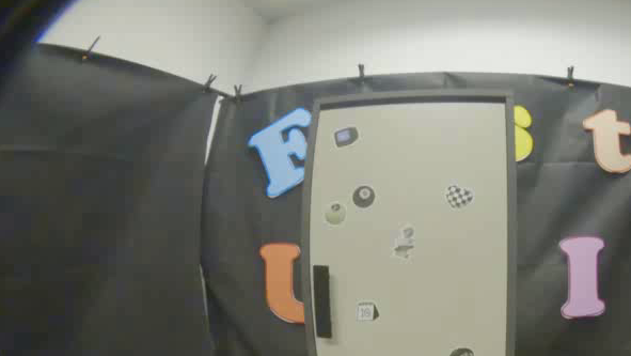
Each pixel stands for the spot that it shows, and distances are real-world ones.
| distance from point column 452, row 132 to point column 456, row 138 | 18 mm |
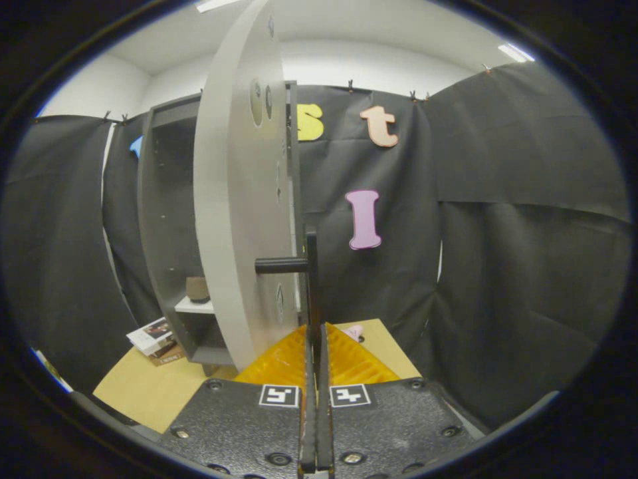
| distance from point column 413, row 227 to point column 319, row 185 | 528 mm |
